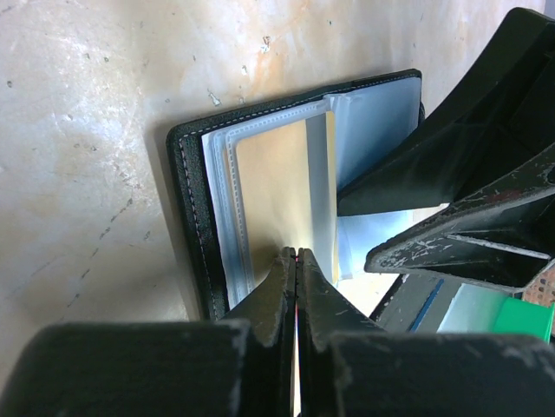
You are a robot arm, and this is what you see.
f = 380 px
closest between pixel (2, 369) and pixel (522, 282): pixel (2, 369)
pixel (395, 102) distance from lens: 198 millimetres
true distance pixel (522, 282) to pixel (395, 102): 108 millimetres
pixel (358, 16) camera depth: 175 millimetres
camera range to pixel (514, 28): 158 millimetres
